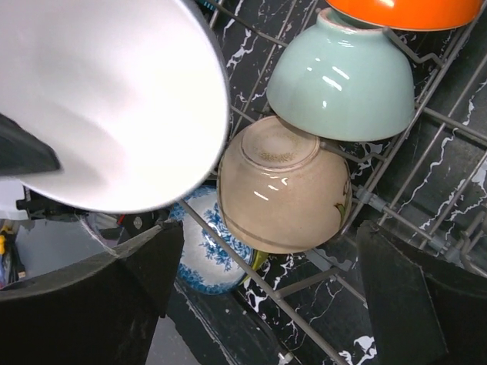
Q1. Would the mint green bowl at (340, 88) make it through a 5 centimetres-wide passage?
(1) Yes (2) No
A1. (2)

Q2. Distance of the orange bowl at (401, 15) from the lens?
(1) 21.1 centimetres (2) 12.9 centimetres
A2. (1)

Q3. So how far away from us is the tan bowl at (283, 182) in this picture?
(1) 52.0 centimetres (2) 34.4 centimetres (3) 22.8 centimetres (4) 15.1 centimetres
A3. (3)

